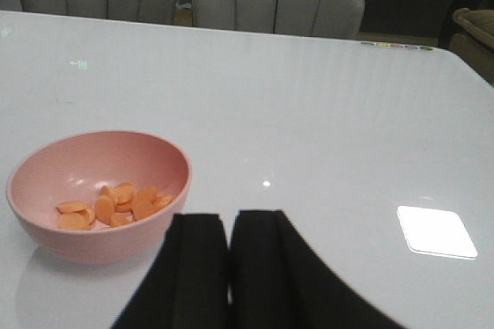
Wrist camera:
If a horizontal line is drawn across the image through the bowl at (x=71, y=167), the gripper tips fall below it.
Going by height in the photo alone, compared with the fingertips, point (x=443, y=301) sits lower.
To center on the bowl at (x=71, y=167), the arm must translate left.
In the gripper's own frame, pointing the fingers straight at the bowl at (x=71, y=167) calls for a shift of 13.2 centimeters left and 9.5 centimeters down.
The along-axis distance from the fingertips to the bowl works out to 24.2 centimeters.
